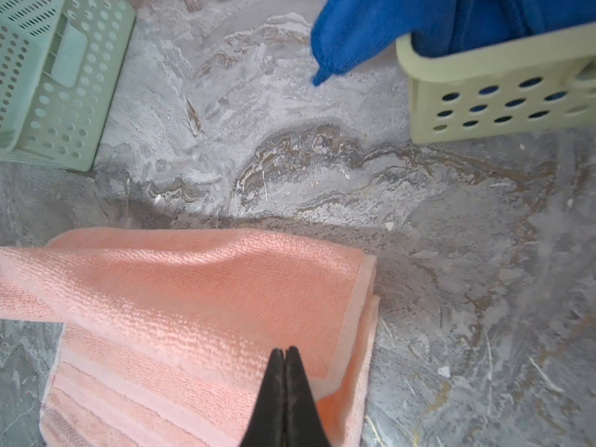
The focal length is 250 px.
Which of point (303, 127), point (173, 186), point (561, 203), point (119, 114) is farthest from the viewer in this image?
point (119, 114)

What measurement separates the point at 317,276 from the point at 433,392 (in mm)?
92

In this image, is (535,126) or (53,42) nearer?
(535,126)

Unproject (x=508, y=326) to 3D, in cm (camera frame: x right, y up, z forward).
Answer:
(11.6, -5.3, 14.6)

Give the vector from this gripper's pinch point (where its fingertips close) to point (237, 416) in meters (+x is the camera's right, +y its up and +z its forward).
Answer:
(-0.037, -0.079, 0.082)

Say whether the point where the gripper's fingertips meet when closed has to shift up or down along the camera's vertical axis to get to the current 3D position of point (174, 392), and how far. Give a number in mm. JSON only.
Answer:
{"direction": "down", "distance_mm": 79}

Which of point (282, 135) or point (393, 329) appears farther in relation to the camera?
point (282, 135)

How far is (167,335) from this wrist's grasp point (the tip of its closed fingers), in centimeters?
6.6

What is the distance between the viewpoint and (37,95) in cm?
26.3

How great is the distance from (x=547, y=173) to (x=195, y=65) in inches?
12.90

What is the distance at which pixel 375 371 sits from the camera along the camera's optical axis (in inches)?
6.50

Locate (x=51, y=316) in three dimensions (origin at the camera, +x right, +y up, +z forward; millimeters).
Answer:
(-203, -72, 196)

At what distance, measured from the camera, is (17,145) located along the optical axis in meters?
0.255

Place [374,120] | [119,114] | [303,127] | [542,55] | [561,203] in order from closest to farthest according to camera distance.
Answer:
[542,55]
[561,203]
[374,120]
[303,127]
[119,114]

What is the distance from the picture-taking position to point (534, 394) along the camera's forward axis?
0.138 m

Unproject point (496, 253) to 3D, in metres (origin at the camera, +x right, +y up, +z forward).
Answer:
(0.116, -0.016, 0.153)

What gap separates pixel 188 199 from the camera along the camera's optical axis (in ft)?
0.824

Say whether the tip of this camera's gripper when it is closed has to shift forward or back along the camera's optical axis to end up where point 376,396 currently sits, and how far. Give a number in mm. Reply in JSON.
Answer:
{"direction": "forward", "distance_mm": 68}

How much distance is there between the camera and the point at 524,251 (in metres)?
0.149

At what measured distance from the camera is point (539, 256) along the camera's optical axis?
14.6 cm

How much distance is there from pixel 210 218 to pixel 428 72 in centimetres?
19.8

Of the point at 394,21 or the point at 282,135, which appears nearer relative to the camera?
the point at 394,21

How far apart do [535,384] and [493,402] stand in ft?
0.072

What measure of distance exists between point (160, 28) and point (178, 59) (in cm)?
7.4

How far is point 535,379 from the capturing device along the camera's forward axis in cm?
13.9

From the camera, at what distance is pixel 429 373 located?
0.508ft

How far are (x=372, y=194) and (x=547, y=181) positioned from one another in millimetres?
94
